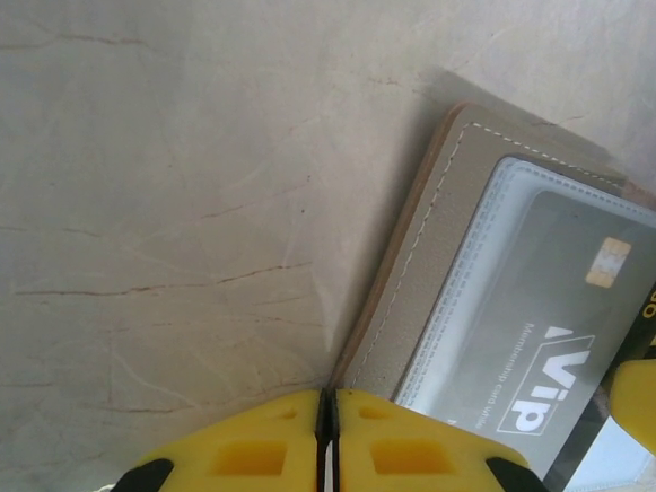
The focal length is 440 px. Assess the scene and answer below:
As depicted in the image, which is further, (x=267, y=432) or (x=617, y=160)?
(x=617, y=160)

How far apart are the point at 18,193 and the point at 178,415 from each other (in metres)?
0.045

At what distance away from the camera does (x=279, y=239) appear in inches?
2.97

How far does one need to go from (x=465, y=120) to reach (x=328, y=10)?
0.105ft

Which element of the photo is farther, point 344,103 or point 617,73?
point 617,73

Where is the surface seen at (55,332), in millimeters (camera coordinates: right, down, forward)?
(-40, 13, 64)

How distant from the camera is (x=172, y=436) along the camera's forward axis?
0.079 m

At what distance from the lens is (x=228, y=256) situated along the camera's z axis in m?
0.072

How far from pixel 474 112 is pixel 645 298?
0.068 metres

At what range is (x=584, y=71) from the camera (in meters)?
0.096

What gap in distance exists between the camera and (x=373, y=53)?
0.234 ft

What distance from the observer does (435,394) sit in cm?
9.8

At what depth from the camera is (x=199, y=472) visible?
0.195 feet

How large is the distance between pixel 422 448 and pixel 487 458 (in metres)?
0.010

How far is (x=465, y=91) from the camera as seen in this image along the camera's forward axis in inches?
3.26

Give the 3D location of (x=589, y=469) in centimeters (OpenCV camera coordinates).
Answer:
(8.3, 7.1, 14.0)

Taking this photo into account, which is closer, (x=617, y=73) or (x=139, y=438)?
(x=139, y=438)

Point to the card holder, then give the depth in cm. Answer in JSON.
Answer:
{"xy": [421, 279], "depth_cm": 8.7}
